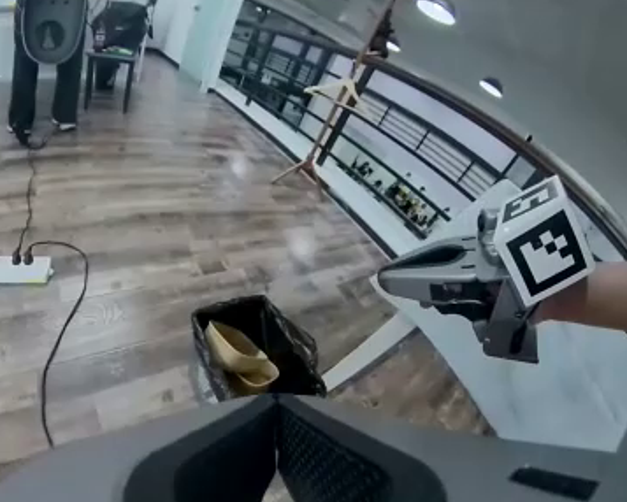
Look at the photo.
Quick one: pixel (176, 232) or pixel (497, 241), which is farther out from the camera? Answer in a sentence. Measured from the camera, the farther of pixel (497, 241) and pixel (176, 232) is pixel (176, 232).
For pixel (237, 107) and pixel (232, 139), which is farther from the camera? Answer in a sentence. For pixel (237, 107) versus pixel (232, 139), the deeper object is pixel (237, 107).
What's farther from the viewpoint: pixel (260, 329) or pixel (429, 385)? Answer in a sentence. Of pixel (260, 329) and pixel (429, 385), the one farther from the camera is pixel (429, 385).
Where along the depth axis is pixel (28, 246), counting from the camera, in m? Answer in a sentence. Pixel (28, 246) sits 0.590 metres from the camera.
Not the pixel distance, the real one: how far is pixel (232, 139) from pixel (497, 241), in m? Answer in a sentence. The vector from pixel (232, 139) to pixel (497, 241) has a length of 2.134 metres.
